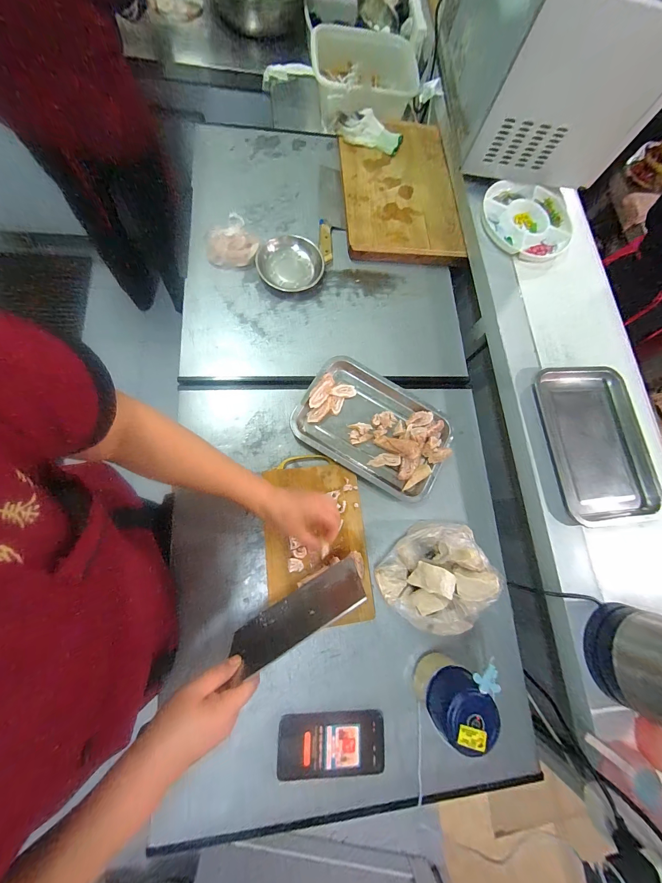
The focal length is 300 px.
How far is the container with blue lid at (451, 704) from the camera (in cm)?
46.8
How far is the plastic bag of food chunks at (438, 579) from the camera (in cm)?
51.4
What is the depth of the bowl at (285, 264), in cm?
67.7
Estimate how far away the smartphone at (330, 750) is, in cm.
47.9
